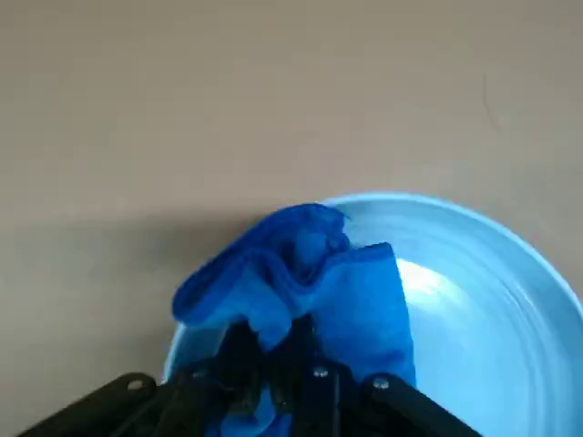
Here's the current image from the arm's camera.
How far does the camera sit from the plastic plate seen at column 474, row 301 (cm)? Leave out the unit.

16.7

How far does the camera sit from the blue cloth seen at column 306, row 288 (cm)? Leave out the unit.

13.0

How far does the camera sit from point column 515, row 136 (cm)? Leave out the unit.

17.8

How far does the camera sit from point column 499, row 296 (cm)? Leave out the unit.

16.4

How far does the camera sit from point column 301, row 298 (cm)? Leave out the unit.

12.8

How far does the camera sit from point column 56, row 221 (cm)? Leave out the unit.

18.2

